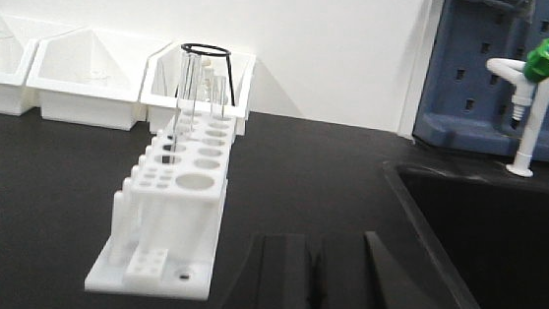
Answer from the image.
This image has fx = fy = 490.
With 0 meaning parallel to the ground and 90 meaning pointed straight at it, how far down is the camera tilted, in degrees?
approx. 20°
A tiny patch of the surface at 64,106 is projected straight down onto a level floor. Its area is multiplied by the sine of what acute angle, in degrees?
approx. 13°
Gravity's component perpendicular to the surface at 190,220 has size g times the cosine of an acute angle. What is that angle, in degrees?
approx. 75°
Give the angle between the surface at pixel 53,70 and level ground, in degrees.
approx. 83°
